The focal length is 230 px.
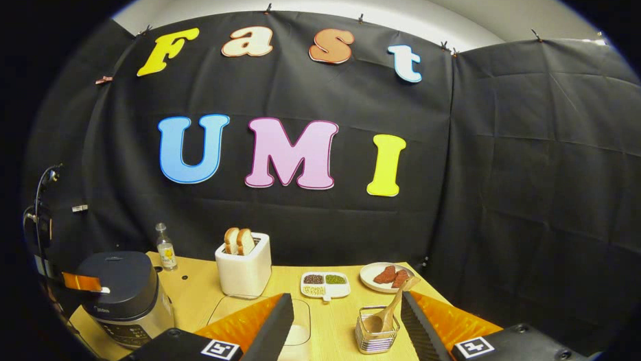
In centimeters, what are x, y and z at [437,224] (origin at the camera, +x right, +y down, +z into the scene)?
(61.3, 25.4, 102.5)

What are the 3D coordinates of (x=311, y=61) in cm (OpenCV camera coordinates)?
(-5.5, -60.8, 86.0)

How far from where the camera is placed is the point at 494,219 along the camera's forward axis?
74.0 centimetres

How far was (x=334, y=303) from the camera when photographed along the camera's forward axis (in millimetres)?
545

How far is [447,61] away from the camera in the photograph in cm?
100.7

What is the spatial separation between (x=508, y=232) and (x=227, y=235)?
42.16 inches

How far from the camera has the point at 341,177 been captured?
0.916m

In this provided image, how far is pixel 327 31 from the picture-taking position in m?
0.866

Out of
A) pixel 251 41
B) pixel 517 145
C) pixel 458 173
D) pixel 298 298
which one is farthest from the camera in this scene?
pixel 458 173

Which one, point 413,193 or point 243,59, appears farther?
point 413,193

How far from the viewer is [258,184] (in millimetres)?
853

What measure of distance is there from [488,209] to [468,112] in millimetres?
585

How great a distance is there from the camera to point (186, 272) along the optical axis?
0.626m

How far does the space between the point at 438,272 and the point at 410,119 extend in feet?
2.963

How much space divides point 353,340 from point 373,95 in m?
1.034

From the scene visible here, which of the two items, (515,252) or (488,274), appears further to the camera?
(488,274)

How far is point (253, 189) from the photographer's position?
0.850 m

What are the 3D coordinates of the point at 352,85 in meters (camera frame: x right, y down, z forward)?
(0.130, -0.488, 0.903)

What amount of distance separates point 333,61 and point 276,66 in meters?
0.260

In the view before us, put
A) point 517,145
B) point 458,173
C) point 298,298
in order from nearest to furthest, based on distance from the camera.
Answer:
point 298,298 → point 517,145 → point 458,173

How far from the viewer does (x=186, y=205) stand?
788 millimetres

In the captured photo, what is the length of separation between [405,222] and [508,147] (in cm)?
65.7

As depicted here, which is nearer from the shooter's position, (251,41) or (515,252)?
(515,252)
